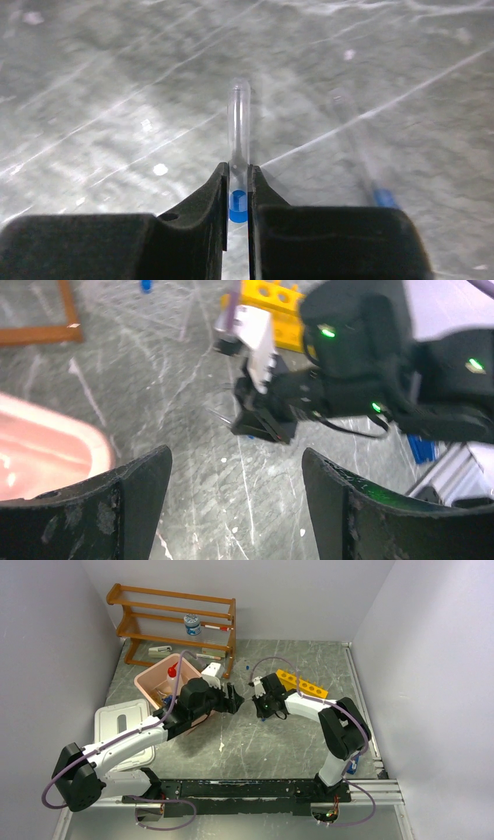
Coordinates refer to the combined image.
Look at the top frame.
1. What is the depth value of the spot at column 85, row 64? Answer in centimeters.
14.8 cm.
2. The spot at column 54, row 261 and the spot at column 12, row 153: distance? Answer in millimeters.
200 mm.
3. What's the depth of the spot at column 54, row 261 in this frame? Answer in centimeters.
3.0 cm.
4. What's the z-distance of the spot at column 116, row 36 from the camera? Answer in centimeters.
14.1 cm.
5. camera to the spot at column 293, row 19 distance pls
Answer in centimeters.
12.9 cm.
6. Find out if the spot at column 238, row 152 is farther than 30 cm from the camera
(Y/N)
N.
